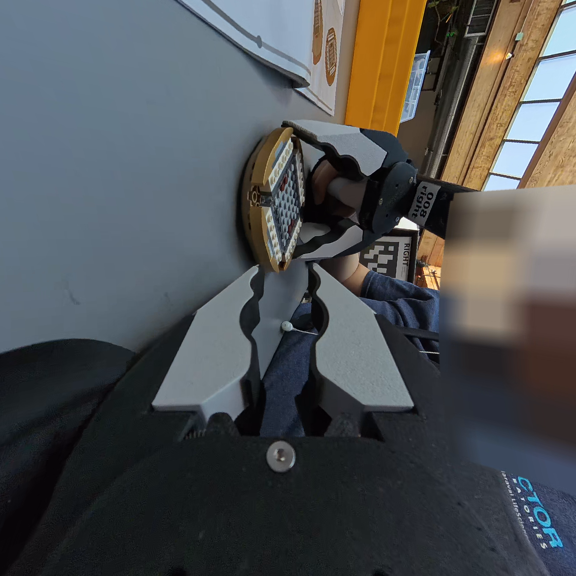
Can you tell how much farther the camera is from point (233, 262) than from point (145, 183)? Say it as you would aloud.
seventy-two millimetres
From the camera's viewpoint, is point (428, 20) closer in than point (84, 249)? True or false?
false
Which has the larger depth value, point (336, 329) or point (268, 46)?
point (268, 46)
Depth reading at point (437, 0)? Say it as you would aloud.
four thousand six hundred ninety-two millimetres
